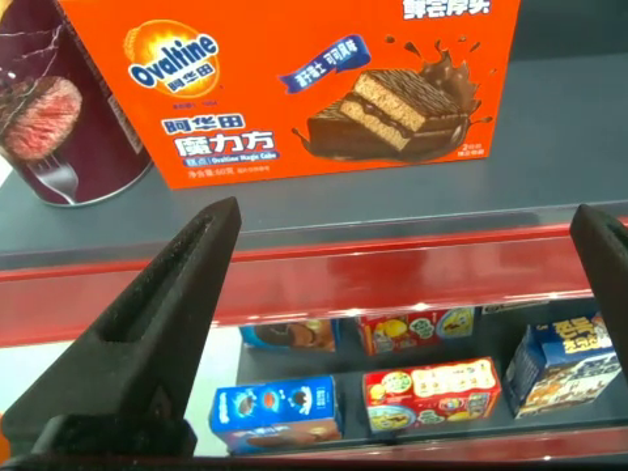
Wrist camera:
Does the red pack come after or before the image centre in a left-to-right scan?
Answer:
after
To move the red pack toward the middle of the image, do I slide it left or right?
Answer:
left
